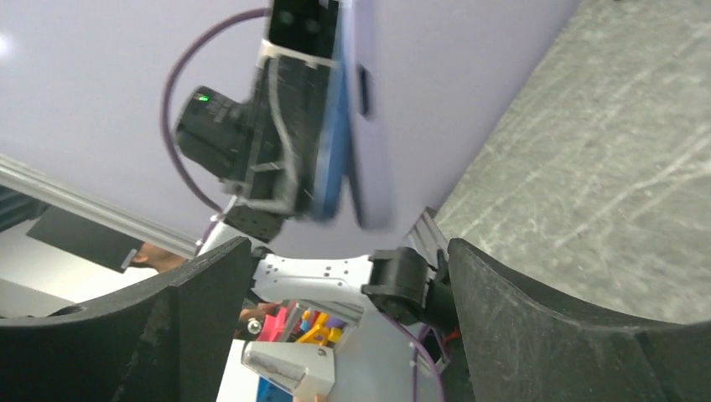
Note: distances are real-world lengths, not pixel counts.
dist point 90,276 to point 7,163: 2.683 m.
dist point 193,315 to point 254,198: 0.125 m.
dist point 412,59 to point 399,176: 0.227 m.
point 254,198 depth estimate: 0.219 m.
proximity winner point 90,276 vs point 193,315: Point 193,315.
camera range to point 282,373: 0.797 m.
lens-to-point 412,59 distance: 0.672 m.
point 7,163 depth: 0.663 m.
